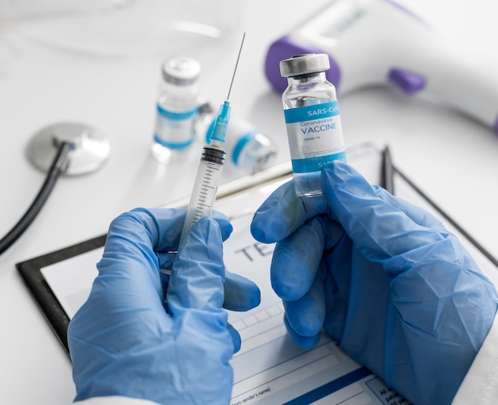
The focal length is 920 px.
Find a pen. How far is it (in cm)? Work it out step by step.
Position in the image: (387, 171)
Edge pixels: (386, 146), (389, 192)
Size in pixels = √((389 − 386)² + (192 − 146)²) = 46 px
Real size ≈ 2.6 cm
Depth = focal length × real size / size in pixels = 920 × 2.6 / 46 = 52.0 cm
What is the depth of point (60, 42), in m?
0.583
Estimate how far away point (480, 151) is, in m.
0.564
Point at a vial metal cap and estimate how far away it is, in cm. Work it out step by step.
Position in the image: (305, 64)
Edge pixels: (280, 68), (328, 60)
Size in pixels = √((328 − 280)² + (68 − 60)²) = 49 px
Real size ≈ 2.0 cm
Depth = focal length × real size / size in pixels = 920 × 2.0 / 49 = 37.6 cm
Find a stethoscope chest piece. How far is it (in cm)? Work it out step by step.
Position in the image: (79, 147)
Edge pixels: (28, 146), (110, 149)
Size in pixels = √((110 − 28)² + (149 − 146)²) = 82 px
Real size ≈ 4.5 cm
Depth = focal length × real size / size in pixels = 920 × 4.5 / 82 = 50.5 cm
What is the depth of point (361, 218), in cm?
39.4
